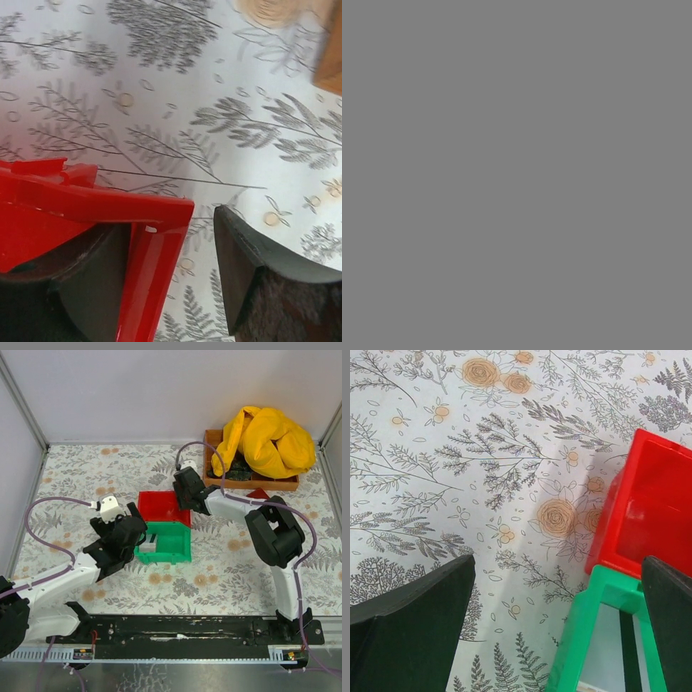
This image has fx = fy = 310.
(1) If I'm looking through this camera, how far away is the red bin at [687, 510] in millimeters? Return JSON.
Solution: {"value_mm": 319}
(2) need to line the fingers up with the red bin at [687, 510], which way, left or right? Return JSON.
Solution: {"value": "right"}
